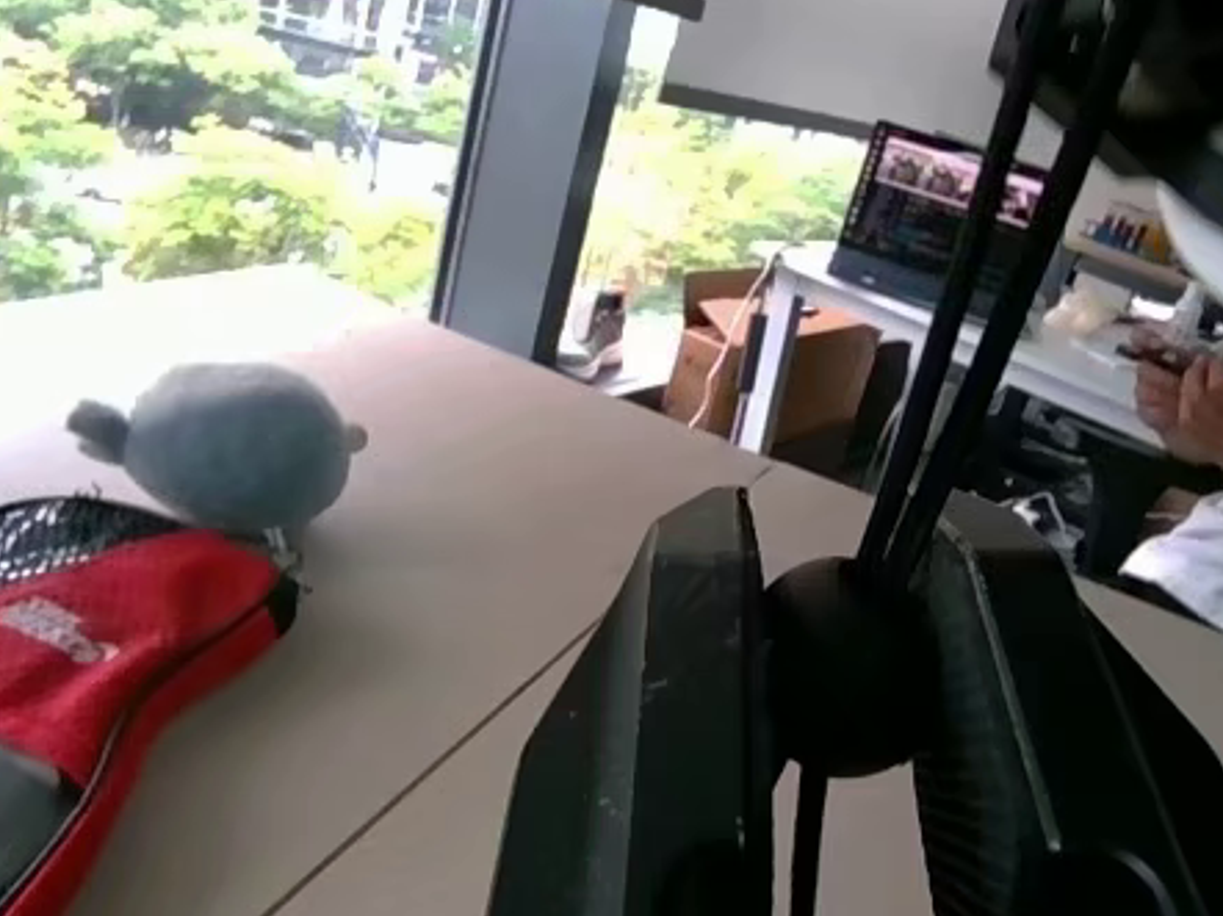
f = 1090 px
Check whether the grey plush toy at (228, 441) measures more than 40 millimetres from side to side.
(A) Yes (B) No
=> A
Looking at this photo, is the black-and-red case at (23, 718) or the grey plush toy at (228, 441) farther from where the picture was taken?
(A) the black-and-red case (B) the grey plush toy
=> B
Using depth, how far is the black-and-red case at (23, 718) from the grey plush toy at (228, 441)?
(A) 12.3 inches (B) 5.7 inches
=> B
